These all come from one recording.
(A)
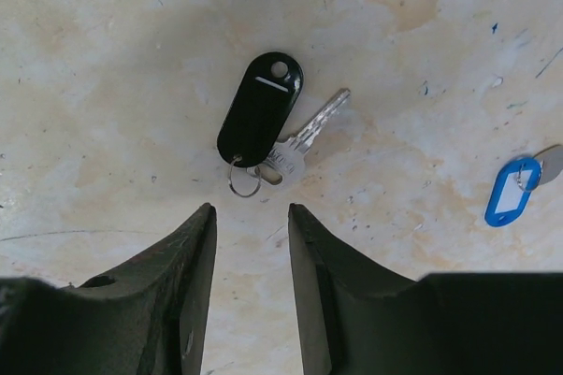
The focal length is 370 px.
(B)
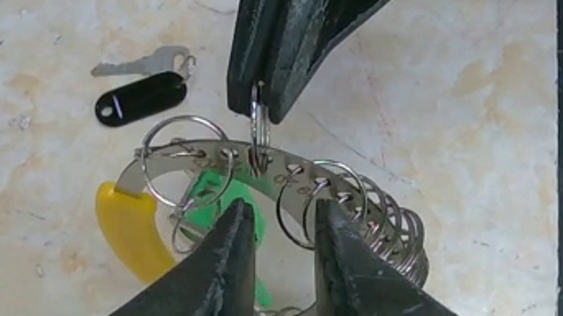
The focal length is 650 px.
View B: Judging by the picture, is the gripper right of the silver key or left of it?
Right.
